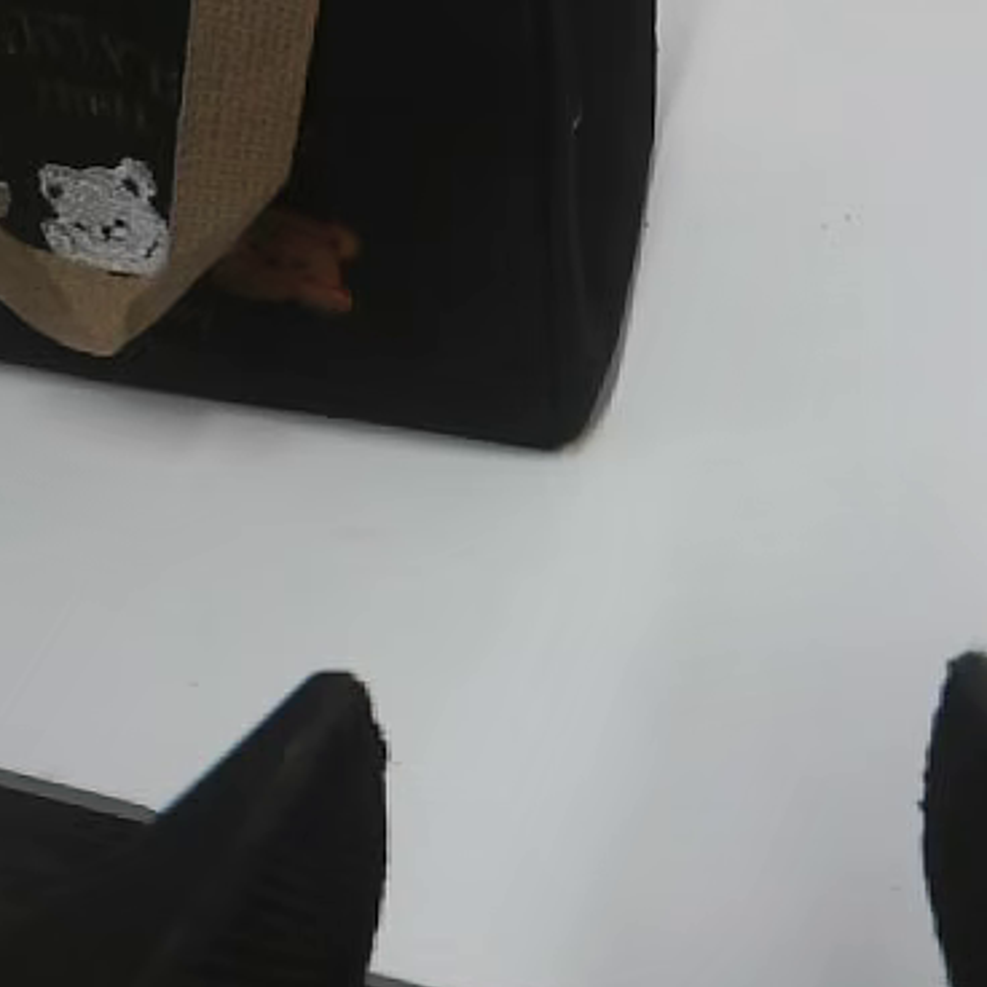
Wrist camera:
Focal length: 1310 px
the black bag at x=435, y=277 lateral displacement from the gripper axis (cm; count right as positive) = -5.5
jaw tips to the black bag at x=435, y=277 forward along the tool axis (cm) = 23.9
